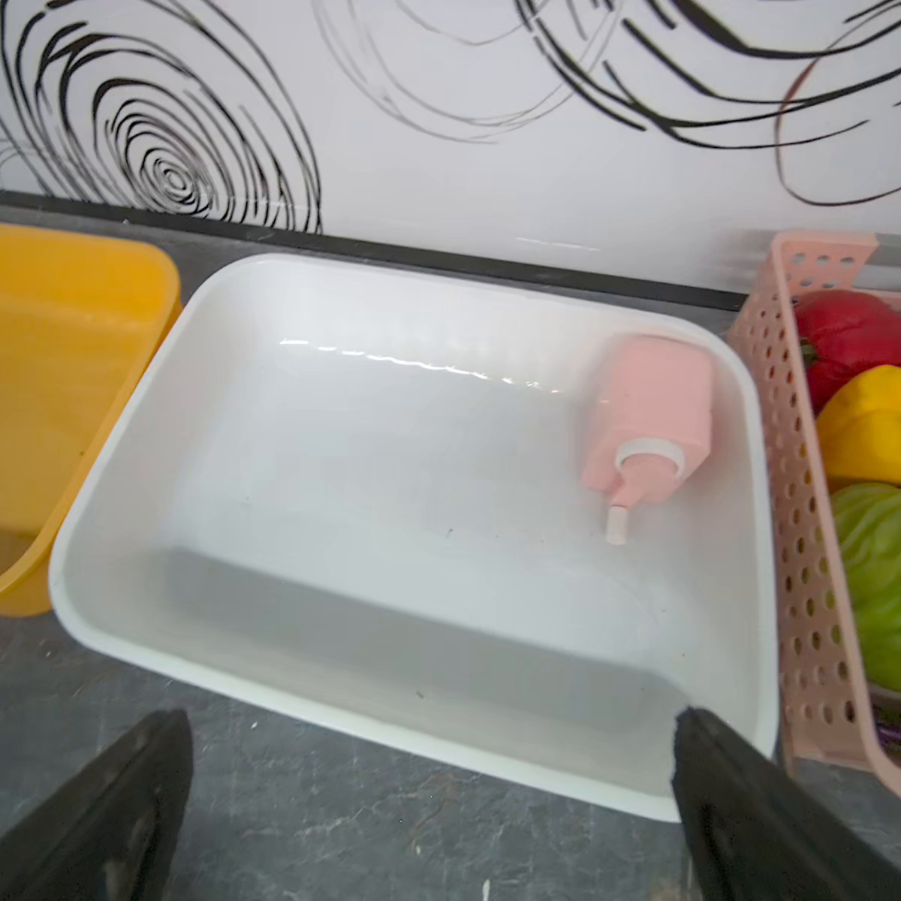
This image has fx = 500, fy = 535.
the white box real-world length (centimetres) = 35.2
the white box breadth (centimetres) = 25.0
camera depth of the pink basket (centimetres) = 23.8
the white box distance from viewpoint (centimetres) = 25.3
